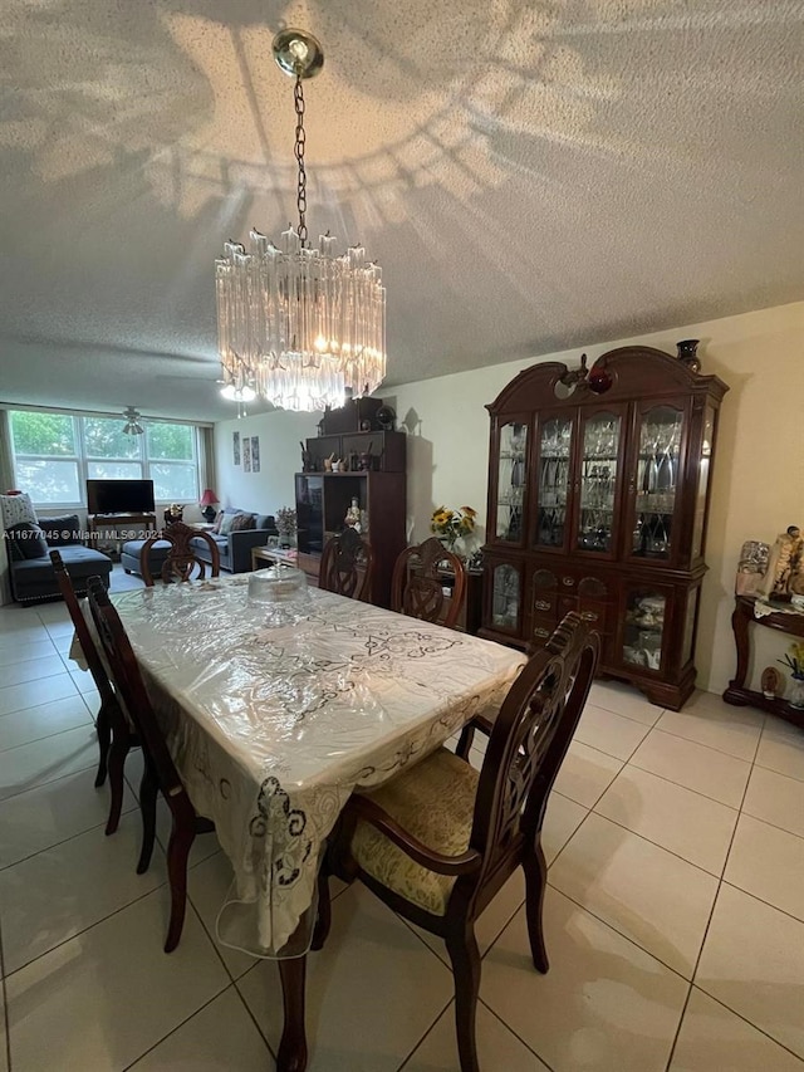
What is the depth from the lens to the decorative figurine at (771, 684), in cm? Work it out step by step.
Opposite edges: (771, 666), (771, 699)
Real size across the view: about 19.0 cm
Size in pixels = 699 - 666 = 33 px
Focal length: about 430 px
Distance from the camera = focal length * real size / size in pixels = 430 * 19.0 / 33 = 247.6 cm
